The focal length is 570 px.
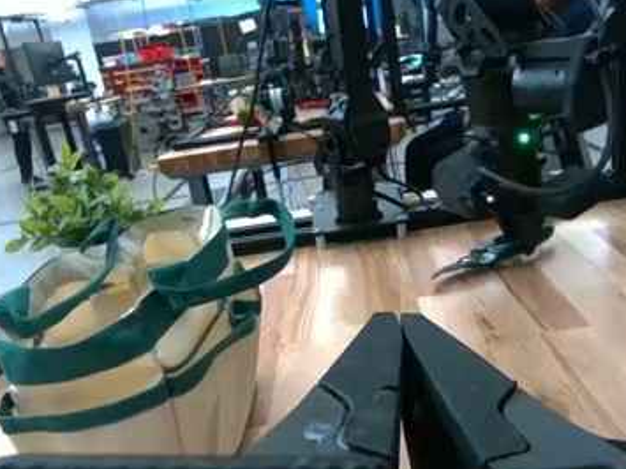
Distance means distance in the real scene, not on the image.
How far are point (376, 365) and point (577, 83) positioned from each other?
46.2 centimetres

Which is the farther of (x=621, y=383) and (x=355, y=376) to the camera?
(x=621, y=383)

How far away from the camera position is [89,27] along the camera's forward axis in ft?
14.792

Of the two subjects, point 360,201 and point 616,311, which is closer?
point 616,311

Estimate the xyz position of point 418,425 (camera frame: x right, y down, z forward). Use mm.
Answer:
(16, 29, 85)

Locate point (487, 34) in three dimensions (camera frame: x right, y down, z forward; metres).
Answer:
(0.158, -0.180, 0.509)

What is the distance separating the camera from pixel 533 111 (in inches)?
19.91

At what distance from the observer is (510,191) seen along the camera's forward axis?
0.547 m

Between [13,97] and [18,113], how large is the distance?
0.214 m

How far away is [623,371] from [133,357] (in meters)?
0.353

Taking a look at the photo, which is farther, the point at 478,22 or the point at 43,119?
the point at 43,119

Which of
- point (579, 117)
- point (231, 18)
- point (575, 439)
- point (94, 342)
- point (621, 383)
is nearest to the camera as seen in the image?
point (575, 439)

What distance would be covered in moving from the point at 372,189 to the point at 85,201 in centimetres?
36.6

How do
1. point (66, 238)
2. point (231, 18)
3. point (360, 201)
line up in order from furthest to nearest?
point (231, 18) → point (360, 201) → point (66, 238)

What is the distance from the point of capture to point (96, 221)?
0.684 meters

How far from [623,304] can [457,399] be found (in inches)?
20.32

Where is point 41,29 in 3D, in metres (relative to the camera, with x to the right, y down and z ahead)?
(-2.019, -1.533, 4.416)

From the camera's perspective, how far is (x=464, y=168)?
571mm

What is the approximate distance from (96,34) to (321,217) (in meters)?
4.335

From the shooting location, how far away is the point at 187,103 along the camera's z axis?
14.311 ft

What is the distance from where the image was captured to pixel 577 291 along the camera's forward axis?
54.5cm

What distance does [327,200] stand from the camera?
87.7 centimetres

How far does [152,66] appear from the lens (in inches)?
172.46
